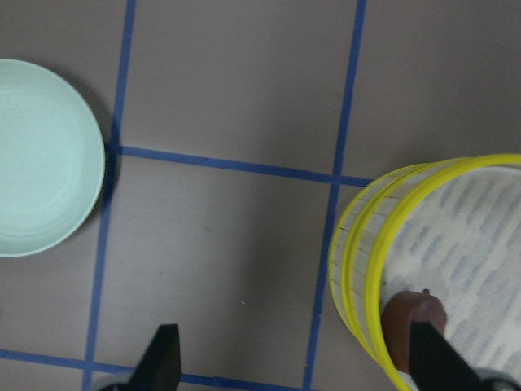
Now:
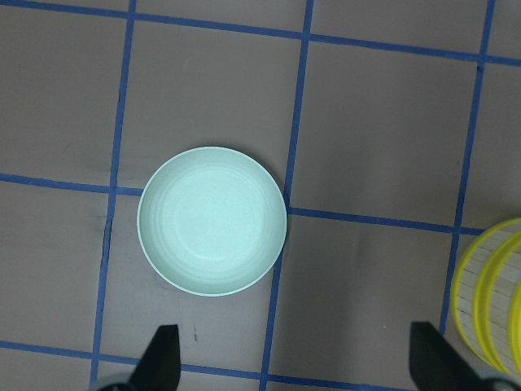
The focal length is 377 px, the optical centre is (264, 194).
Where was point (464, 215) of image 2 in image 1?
[345, 160]
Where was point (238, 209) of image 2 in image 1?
[49, 147]
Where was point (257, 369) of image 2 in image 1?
[80, 355]
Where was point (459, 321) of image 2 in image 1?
[334, 295]
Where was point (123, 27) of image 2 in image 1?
out of view
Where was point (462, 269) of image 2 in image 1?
[339, 228]
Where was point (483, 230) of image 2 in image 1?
[369, 180]
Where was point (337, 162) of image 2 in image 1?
[182, 88]
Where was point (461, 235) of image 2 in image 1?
[341, 186]
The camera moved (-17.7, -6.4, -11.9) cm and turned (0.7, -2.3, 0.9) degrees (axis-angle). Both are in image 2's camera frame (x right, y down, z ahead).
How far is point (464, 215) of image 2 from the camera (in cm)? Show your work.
Match in image 1: (345, 160)
Lens distortion: small
Corrected for the turn = (345, 160) rotated by (-0.7, 2.3, -0.9) degrees = (360, 163)
Parallax in x = 360 − 464 = -104 px
Pixels from centre = 360 − 264 = 96 px
Depth = (focal length × move right − pixels from centre × move ahead) ÷ parallax = (377 × (-17.7) − 96 × (-11.9)) ÷ (-104) = (-6672.9 − (-1142.4)) ÷ (-104) = -5530.5 ÷ (-104) = 53.2 cm
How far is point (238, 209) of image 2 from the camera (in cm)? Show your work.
Match in image 1: (49, 147)
Lens distortion: small
Corrected for the turn = (49, 147) rotated by (-0.7, 2.3, -0.9) degrees = (68, 156)
Parallax in x = 68 − 238 = -170 px
Pixels from centre = 68 − 264 = -196 px
Depth = (focal length × move right − pixels from centre × move ahead) ÷ parallax = (377 × (-17.7) − (-196) × (-11.9)) ÷ (-170) = (-6672.9 − 2332.4) ÷ (-170) = -9005.3 ÷ (-170) = 53.0 cm
